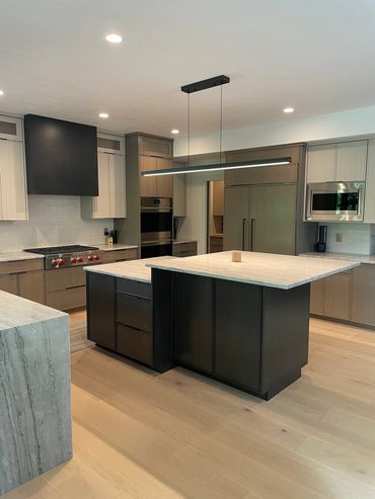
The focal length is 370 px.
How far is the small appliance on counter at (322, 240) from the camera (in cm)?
537.9
